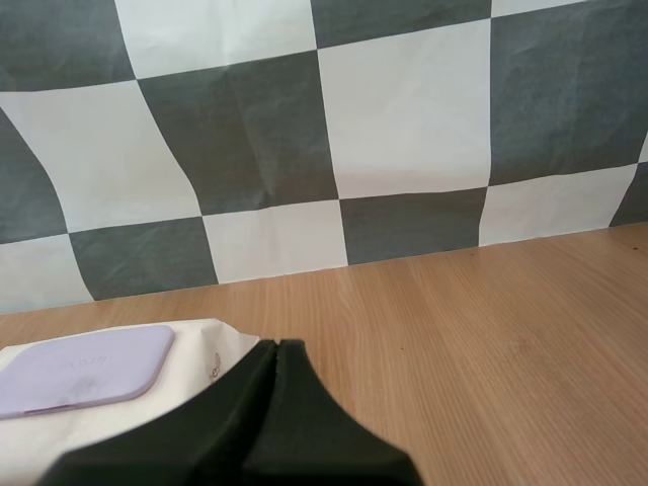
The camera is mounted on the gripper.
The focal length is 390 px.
checking depth order, pixel <578, 357> or the pack at <204, 354> nearer the camera?
[A] pixel <578, 357>
[B] the pack at <204, 354>
B
Based on this photo, what's the distance between the pack at <204, 354> and pixel <436, 350>?
[A] 15 inches
[B] 4 inches
[C] 7 inches
C
Which one is closer to the lens, pixel <145, 410> or pixel <247, 81>, in this image?
[A] pixel <145, 410>
[B] pixel <247, 81>
A
